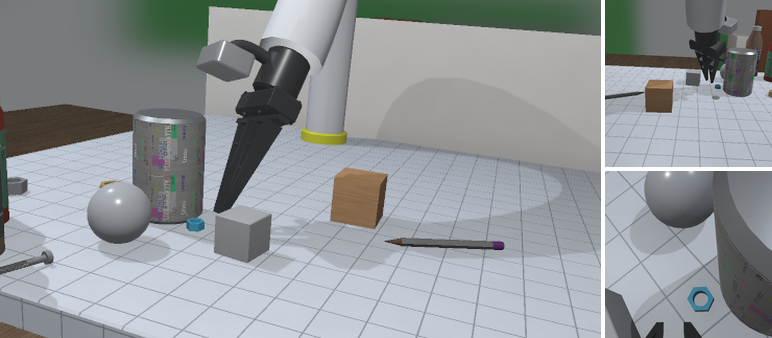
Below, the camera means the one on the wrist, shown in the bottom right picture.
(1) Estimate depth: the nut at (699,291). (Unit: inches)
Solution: I'd estimate 5.9 inches.
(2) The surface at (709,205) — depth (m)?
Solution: About 0.143 meters from the camera.
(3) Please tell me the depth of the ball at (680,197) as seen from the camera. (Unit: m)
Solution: 0.132 meters or so.
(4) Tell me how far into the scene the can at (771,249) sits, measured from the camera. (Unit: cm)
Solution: The camera is 4.6 centimeters from the can at (771,249).
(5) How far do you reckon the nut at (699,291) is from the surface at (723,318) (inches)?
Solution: The distance is about 1.0 inches.
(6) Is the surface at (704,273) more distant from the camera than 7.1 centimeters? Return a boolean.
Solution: True
